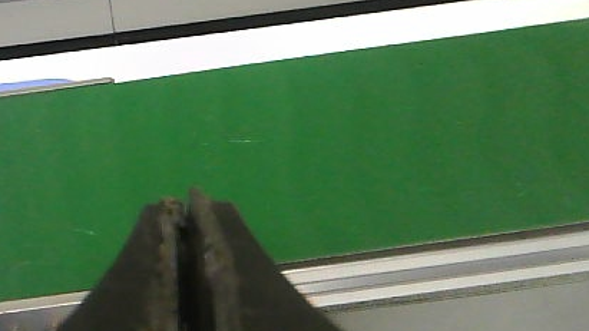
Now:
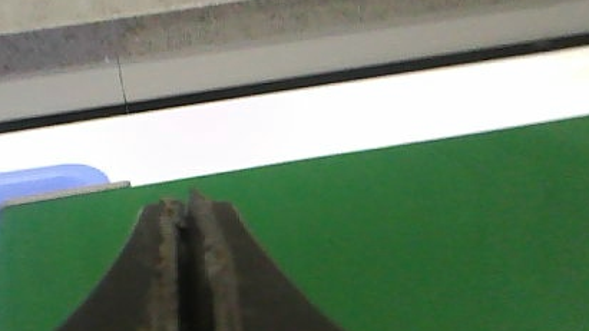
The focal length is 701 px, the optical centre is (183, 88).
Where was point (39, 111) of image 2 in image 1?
[23, 36]
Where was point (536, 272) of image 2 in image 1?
[550, 154]
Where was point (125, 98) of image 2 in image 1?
[114, 27]
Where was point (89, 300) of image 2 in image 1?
on the gripper
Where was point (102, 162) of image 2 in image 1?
hidden
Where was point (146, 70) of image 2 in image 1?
out of view
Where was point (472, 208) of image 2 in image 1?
[480, 99]
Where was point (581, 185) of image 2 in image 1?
out of view
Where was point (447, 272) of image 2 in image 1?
[453, 155]
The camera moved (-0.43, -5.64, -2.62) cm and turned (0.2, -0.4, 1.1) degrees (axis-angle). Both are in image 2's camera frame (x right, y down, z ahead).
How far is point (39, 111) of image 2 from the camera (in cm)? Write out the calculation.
In image 1: (23, 36)
Lens distortion: small
Corrected for the turn = (23, 36) rotated by (-0.2, 0.4, -1.1) degrees = (27, 42)
Disparity in y = 42 − 111 = -69 px
Pixels from centre = 42 − 88 = -46 px
Depth = (focal length × move down − pixels from centre × move ahead) / disparity = (701 × (-5.64) − (-46) × (-2.62)) / (-69) = (-3953.64 − 120.52) / (-69) = -4074.16 / (-69) = 59.0 cm
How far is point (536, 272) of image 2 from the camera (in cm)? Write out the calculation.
In image 1: (550, 154)
Lens distortion: small
Corrected for the turn = (550, 154) rotated by (-0.2, 0.4, -1.1) degrees = (558, 150)
Disparity in y = 150 − 272 = -122 px
Pixels from centre = 150 − 88 = 62 px
Depth = (focal length × move down − pixels from centre × move ahead) / disparity = (701 × (-5.64) − 62 × (-2.62)) / (-122) = (-3953.64 − (-162.44)) / (-122) = -3791.2 / (-122) = 31.1 cm
